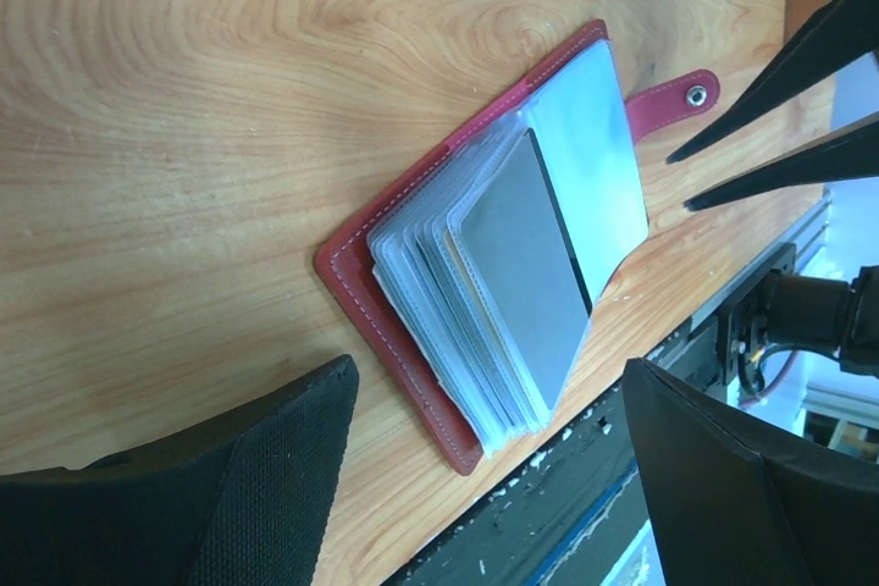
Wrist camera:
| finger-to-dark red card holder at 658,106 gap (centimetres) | 17.0 |
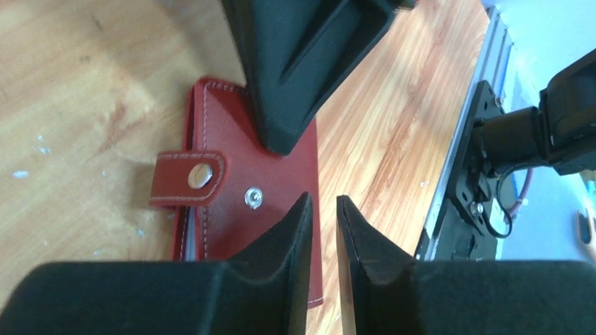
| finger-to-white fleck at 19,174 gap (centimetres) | 11.2 |
